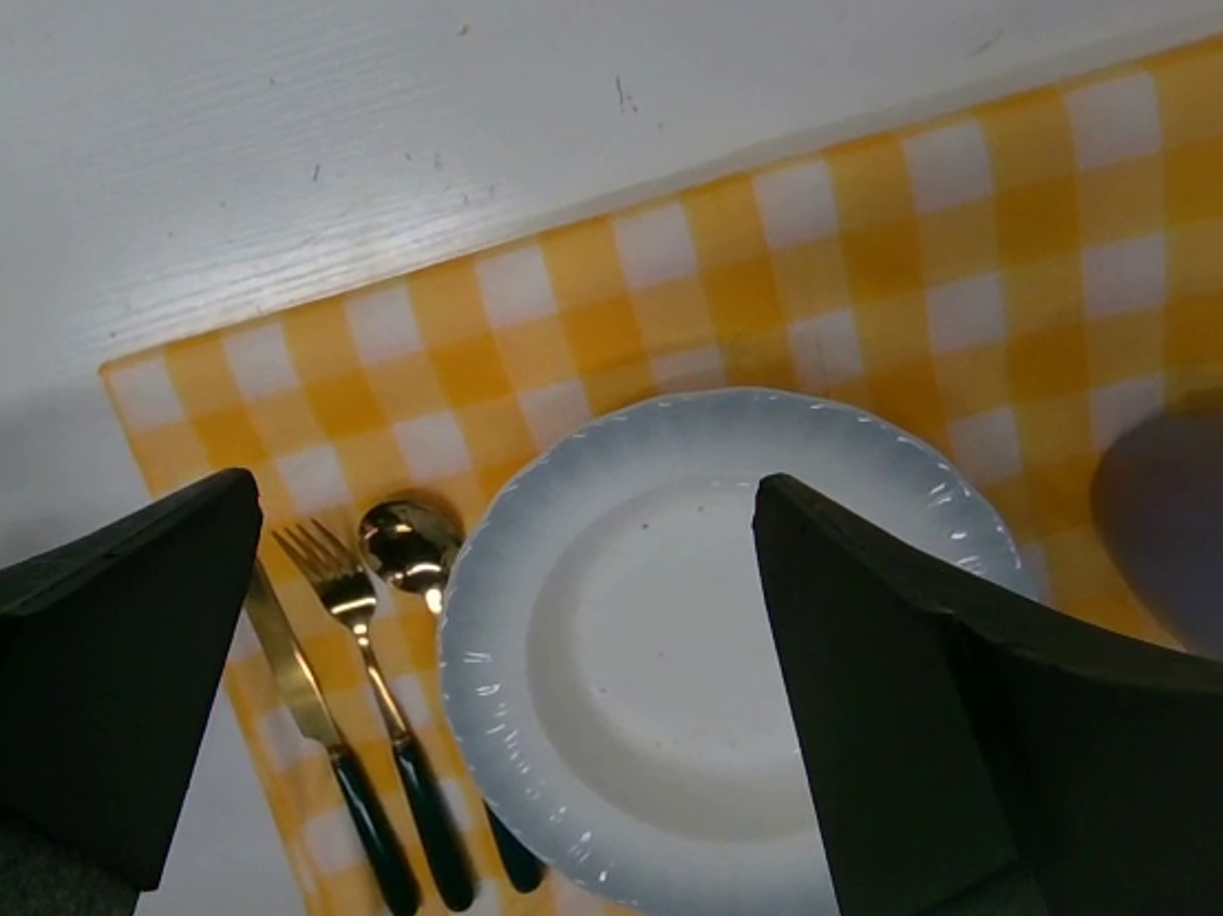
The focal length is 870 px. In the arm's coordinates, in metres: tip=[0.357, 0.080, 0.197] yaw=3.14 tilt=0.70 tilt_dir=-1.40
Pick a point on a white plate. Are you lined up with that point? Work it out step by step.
White plate: at (612, 678)
Where the gripper would land if lowered vertically: (589, 350)
Offset right in the image ≈ 0.010 m
Offset up in the image ≈ -0.130 m
Image right, in the arm's axes = (cos(yaw), sin(yaw)) = (cos(3.14), sin(3.14)) = (-1.000, 0.002)
Image up, in the arm's axes = (-sin(yaw), cos(yaw)) = (-0.002, -1.000)
Move = offset right * image right + offset up * image up = 0.010 * (-1.000, 0.002) + (-0.130) * (-0.002, -1.000) = (-0.010, 0.130) m
New position = tip + move = (0.357, 0.080) + (-0.010, 0.130) = (0.347, 0.210) m
Length of the move = sqrt((-0.010)^2 + 0.130^2) = 0.130 m
Lined up (within 0.02 m)? 0.130 >= 0.02, so no
